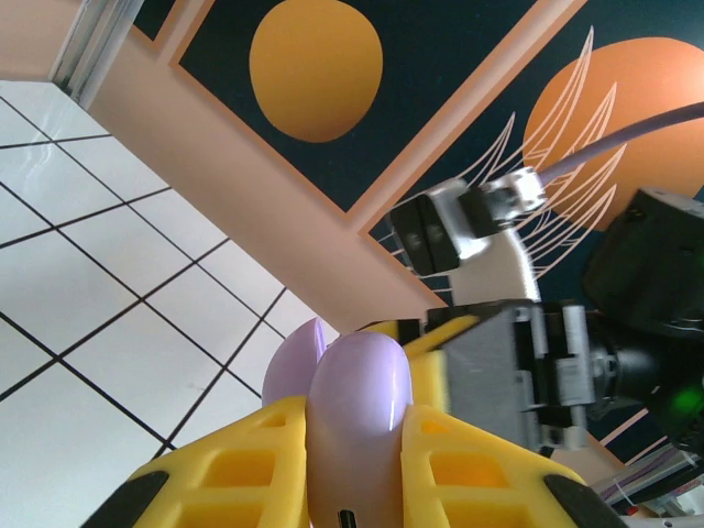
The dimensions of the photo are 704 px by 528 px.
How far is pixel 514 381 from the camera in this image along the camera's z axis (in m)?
0.158

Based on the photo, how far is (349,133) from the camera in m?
0.585

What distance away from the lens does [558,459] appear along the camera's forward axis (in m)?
0.694

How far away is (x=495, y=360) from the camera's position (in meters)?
0.156

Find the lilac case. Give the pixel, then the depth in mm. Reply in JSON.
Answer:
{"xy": [358, 418], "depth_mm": 80}

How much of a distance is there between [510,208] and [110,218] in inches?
16.14

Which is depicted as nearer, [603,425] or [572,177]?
[572,177]

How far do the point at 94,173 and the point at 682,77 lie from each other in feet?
2.218

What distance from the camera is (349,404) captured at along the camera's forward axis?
8.1 cm

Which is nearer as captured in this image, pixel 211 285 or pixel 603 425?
pixel 211 285

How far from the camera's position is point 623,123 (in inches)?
20.53

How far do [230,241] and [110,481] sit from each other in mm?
344

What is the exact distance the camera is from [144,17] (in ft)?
1.889

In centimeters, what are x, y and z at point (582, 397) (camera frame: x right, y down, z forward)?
(9.2, 5.2, 17.1)

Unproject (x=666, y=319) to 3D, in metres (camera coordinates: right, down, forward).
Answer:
(0.148, 0.025, 0.202)

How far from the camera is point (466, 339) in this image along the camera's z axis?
0.496 ft

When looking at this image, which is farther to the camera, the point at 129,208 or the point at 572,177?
the point at 572,177

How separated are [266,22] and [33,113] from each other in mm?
294
